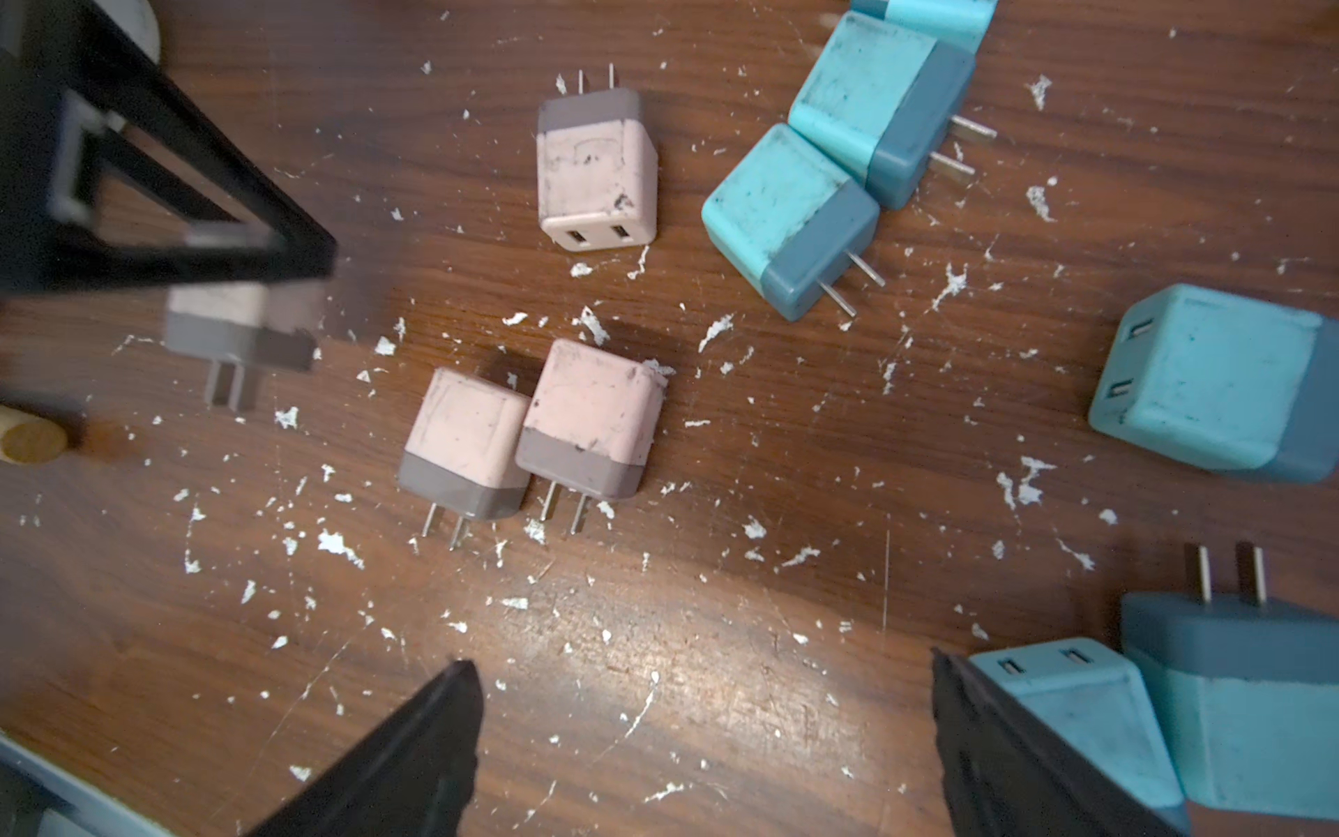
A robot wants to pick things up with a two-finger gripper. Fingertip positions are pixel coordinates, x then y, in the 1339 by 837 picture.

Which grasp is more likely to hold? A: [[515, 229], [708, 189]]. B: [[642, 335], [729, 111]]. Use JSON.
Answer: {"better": "A", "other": "slips"}

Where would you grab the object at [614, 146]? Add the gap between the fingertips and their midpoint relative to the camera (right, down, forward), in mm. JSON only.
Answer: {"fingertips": [[527, 211], [693, 156]], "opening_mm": 72, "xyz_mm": [-32, -90, 190]}

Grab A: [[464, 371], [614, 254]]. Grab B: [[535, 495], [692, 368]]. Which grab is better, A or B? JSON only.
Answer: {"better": "B", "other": "misses"}

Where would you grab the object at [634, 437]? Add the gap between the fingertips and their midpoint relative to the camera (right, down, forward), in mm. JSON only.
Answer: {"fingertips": [[504, 397], [713, 459]], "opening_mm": 90, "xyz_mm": [-32, 2, 183]}

